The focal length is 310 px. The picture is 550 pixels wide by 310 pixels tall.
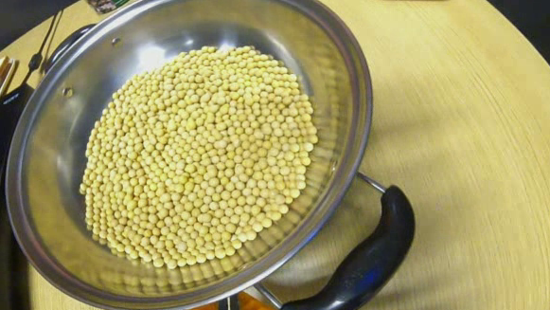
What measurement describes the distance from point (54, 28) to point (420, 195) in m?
0.62

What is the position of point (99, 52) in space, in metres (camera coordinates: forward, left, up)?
(0.210, 0.143, 0.101)

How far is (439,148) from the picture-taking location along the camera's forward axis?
18.2cm

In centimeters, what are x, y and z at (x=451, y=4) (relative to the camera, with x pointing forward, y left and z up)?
(24.3, -19.5, 17.8)

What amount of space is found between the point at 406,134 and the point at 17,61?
622mm

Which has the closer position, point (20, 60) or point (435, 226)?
point (435, 226)

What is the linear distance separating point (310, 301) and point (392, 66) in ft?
0.64

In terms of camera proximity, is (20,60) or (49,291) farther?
(20,60)

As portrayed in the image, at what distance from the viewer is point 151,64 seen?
0.23 metres

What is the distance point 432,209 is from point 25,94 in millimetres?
399

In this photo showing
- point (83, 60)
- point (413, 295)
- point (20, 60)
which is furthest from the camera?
point (20, 60)

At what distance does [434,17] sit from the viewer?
0.24 metres

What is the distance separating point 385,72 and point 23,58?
22.88 inches

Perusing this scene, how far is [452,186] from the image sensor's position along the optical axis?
0.553 ft

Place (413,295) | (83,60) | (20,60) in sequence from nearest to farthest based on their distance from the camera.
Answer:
(413,295) < (83,60) < (20,60)

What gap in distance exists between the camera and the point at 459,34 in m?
0.22

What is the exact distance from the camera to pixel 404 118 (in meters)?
0.20

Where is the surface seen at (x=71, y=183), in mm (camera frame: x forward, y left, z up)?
(196, 158, -25)

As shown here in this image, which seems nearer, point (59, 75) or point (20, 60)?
point (59, 75)

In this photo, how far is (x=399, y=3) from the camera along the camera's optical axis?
25.4cm

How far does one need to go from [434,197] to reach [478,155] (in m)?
0.05

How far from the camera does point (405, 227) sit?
14.3 cm

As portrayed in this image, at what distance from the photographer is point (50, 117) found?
0.649ft
